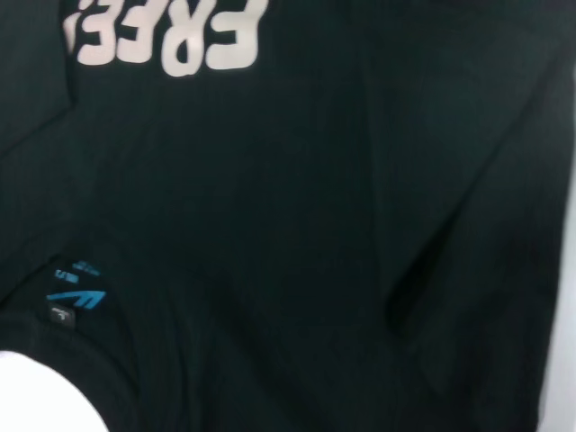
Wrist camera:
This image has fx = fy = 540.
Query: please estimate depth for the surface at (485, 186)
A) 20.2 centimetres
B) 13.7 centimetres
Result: A)
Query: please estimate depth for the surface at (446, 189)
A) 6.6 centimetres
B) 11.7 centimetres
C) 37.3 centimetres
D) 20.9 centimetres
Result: D)
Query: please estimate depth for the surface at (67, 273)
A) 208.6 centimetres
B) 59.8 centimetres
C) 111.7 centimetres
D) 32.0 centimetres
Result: D)
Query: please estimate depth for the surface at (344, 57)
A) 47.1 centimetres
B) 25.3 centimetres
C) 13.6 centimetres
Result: B)
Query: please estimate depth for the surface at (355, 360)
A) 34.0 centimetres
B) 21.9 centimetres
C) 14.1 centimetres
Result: B)
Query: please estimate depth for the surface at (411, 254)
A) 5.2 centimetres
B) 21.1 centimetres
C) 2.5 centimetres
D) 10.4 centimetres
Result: B)
